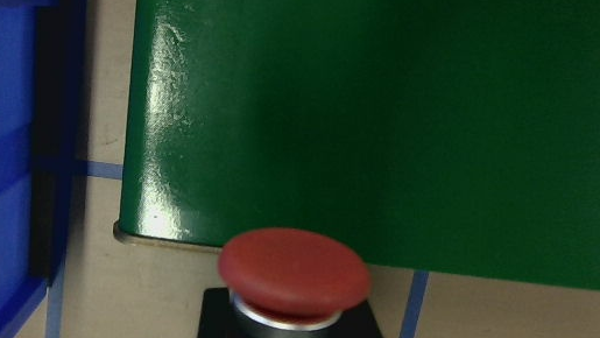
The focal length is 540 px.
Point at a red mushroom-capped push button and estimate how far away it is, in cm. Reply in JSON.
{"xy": [290, 273], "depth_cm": 12.5}
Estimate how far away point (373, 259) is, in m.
0.280
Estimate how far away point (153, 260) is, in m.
0.360
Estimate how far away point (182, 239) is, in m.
0.281
